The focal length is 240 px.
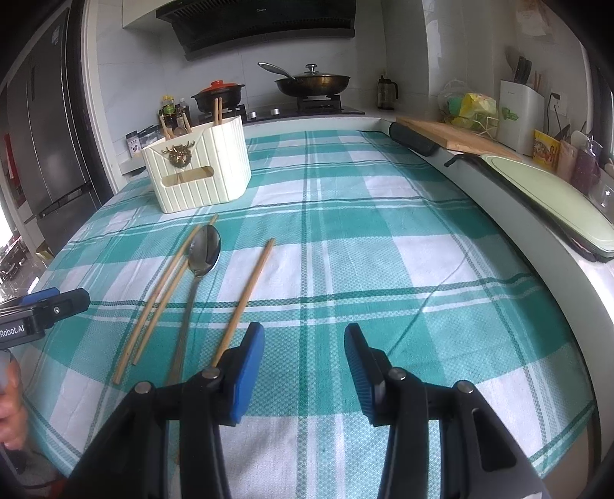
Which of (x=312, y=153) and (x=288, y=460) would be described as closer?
(x=288, y=460)

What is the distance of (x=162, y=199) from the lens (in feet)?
1.117

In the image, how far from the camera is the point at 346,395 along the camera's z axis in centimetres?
13.3

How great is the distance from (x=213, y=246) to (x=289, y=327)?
129 millimetres

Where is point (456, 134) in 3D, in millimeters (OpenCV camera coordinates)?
(350, -300, 392)

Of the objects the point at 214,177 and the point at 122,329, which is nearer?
the point at 122,329

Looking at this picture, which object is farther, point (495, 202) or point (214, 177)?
point (214, 177)

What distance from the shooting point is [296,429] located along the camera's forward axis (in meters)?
0.119

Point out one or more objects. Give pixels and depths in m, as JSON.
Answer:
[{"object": "single chopstick", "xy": [248, 291], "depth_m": 0.205}]

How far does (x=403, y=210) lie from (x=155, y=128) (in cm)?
110.8

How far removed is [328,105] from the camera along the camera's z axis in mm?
815

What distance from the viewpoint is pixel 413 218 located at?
0.908ft

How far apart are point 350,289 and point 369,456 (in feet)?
0.445

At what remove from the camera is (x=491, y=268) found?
0.197 meters

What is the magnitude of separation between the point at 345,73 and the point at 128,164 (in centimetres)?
116.5

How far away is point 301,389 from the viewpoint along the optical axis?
0.459 ft

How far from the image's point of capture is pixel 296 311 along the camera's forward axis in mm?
191

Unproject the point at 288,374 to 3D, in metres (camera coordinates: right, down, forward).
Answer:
(-0.010, 0.075, 0.149)
